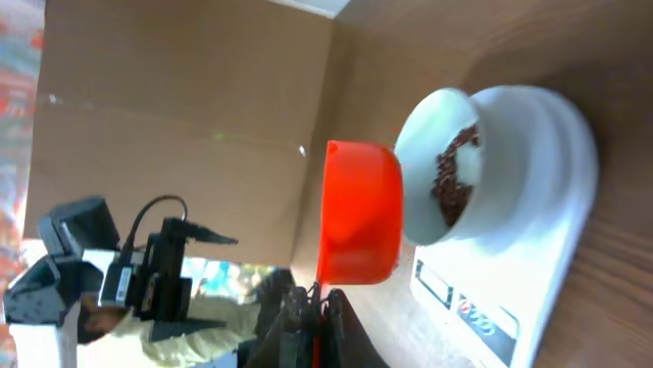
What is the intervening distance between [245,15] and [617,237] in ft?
3.32

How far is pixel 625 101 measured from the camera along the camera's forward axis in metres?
0.21

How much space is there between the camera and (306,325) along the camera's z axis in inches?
2.78

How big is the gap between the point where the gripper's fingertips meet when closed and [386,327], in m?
0.40

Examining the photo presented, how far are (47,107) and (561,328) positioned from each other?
3.874 ft

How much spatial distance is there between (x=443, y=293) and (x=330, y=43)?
89.6cm

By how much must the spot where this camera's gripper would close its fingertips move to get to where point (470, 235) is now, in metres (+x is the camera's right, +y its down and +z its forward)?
(0.105, 0.002, 0.141)

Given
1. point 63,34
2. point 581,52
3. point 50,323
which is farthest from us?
point 63,34

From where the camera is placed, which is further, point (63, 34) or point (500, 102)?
point (63, 34)

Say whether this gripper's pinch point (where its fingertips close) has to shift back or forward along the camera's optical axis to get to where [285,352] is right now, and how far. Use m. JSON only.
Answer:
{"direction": "back", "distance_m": 0.034}

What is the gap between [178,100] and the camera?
3.176ft

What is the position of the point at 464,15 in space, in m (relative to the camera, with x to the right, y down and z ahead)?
(0.163, -0.194, 0.380)

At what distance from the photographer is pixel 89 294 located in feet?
1.38

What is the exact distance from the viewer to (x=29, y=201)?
92.3cm

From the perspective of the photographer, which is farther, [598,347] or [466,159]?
[466,159]

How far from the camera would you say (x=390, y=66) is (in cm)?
56.2

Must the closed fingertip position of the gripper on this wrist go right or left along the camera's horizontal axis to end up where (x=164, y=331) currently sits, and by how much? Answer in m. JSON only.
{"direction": "left", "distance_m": 0.180}

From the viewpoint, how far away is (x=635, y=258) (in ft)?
0.62

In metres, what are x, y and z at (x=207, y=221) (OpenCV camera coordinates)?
(-0.369, 0.120, 1.052)

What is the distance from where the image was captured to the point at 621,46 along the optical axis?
0.21m

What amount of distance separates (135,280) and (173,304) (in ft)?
0.25

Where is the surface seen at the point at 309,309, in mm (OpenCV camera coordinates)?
(-3, 30, 78)

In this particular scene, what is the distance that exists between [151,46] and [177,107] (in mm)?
178

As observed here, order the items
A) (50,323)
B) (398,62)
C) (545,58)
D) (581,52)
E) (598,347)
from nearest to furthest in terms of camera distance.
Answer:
(598,347)
(581,52)
(545,58)
(50,323)
(398,62)

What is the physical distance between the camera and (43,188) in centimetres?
92.5

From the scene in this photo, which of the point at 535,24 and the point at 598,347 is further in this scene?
the point at 535,24

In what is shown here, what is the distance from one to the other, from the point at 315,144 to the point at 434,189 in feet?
2.38
